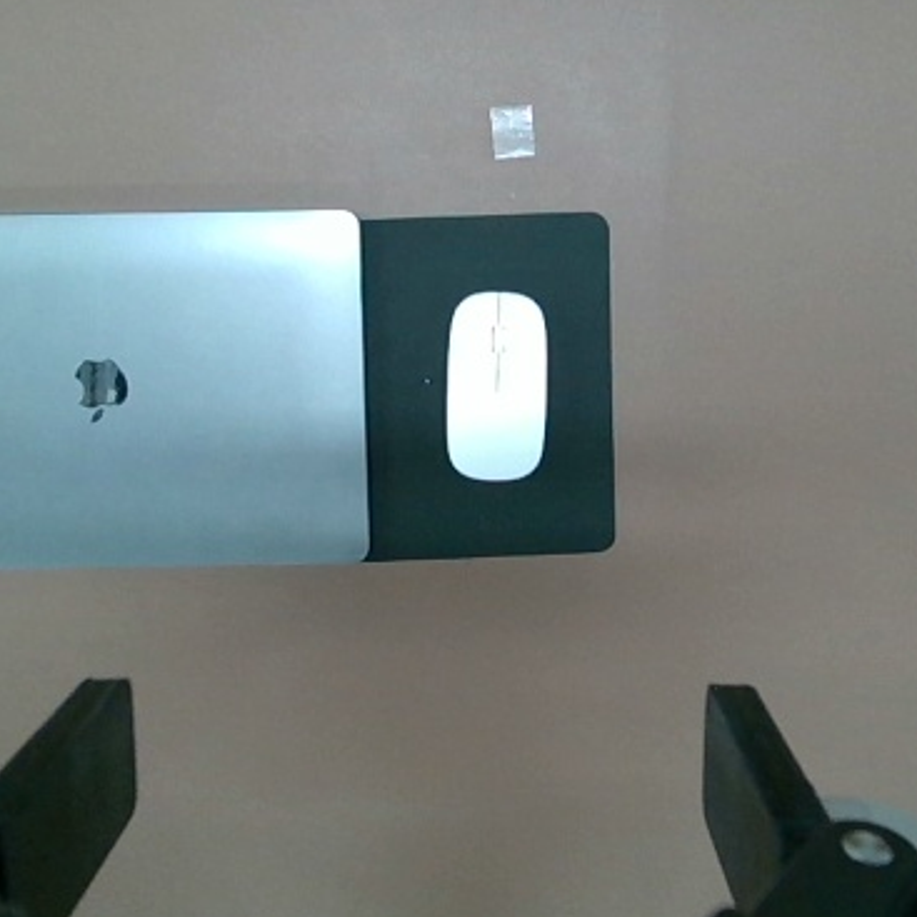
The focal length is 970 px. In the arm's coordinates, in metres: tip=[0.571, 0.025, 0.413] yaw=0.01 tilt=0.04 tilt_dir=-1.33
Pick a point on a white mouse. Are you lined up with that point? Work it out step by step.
White mouse: at (500, 328)
Where the gripper would land: (459, 357)
Offset right in the image ≈ 0.025 m
Offset up in the image ≈ 0.017 m
Image right, in the arm's axes = (cos(yaw), sin(yaw)) = (cos(0.01), sin(0.01)) = (1.000, 0.010)
Image up, in the arm's axes = (-sin(yaw), cos(yaw)) = (-0.010, 1.000)
Move = offset right * image right + offset up * image up = 0.025 * (1.000, 0.010) + 0.017 * (-0.010, 1.000) = (0.025, 0.017) m
New position = tip + move = (0.571, 0.025) + (0.025, 0.017) = (0.596, 0.042) m
Length of the move = sqrt(0.025^2 + 0.017^2) = 0.030 m
Lined up (within 0.02 m)? 0.030 >= 0.02, so no
